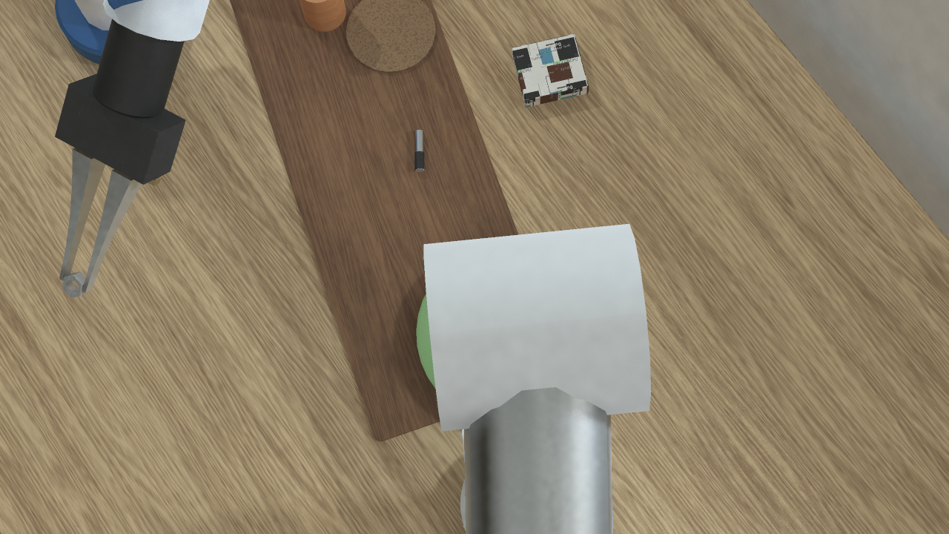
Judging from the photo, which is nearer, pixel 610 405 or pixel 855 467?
pixel 610 405

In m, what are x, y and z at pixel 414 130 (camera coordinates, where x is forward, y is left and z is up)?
(1.755, 0.063, 0.145)

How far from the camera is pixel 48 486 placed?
165.7 cm

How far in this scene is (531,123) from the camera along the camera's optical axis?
5.757ft

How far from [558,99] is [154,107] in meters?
0.56

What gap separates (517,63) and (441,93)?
87 millimetres

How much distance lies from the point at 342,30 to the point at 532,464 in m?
0.98

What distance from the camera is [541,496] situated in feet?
2.94

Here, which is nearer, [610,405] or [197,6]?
[610,405]

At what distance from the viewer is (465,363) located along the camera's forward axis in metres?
0.89

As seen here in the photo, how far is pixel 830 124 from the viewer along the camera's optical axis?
1743 millimetres

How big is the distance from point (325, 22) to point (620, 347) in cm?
96.1

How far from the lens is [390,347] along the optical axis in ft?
5.53

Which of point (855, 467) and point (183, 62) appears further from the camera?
point (183, 62)

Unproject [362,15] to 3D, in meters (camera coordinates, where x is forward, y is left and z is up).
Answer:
(1.792, 0.121, 0.272)

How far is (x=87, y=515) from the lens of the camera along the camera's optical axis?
1.65 metres

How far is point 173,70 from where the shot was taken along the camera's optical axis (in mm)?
1318
